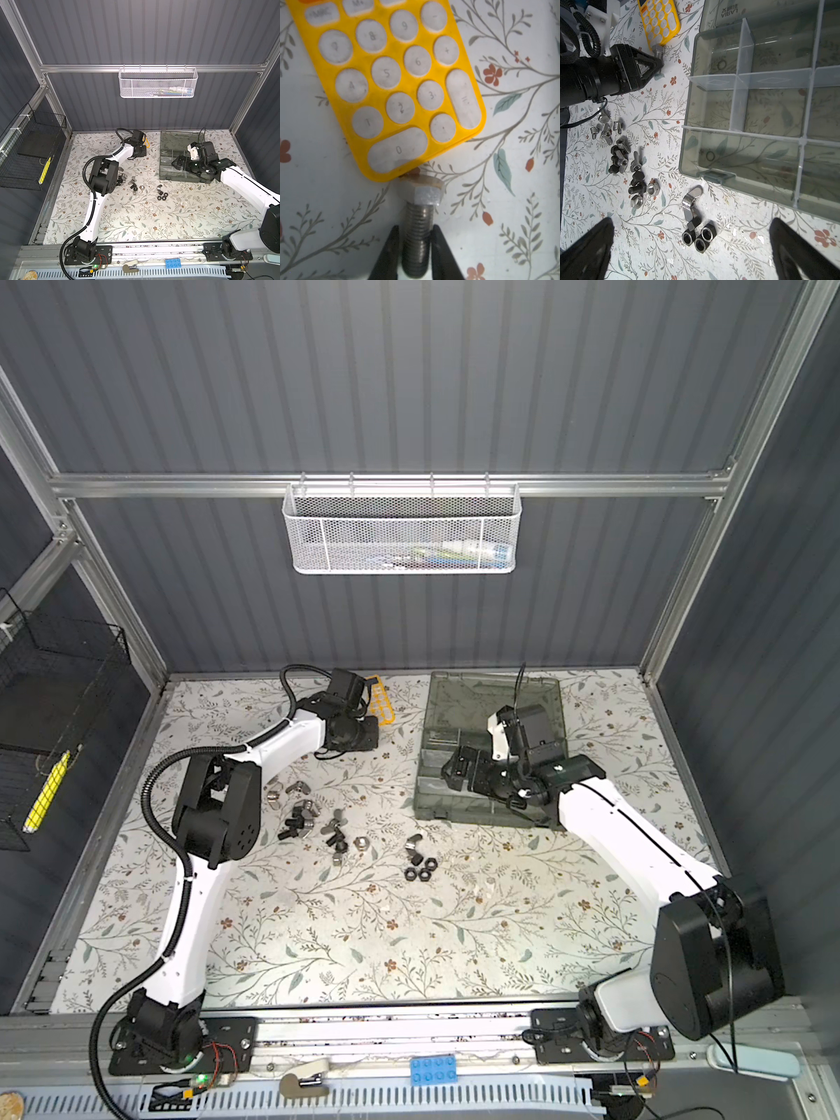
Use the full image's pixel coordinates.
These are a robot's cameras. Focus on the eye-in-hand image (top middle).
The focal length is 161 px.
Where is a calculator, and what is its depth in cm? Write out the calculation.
Pixel: (391, 81)
Edges: (326, 95), (460, 37)
Apparent size = √((460 - 326)² + (95 - 37)²) = 146 px
Physical size ≈ 8.5 cm
Distance from the camera = focal length × physical size / apparent size = 161 × 8.5 / 146 = 9.4 cm
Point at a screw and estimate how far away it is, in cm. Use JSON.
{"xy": [421, 198], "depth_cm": 7.9}
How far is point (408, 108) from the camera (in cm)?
9.2
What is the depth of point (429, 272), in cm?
10.1
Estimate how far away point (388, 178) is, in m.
0.091
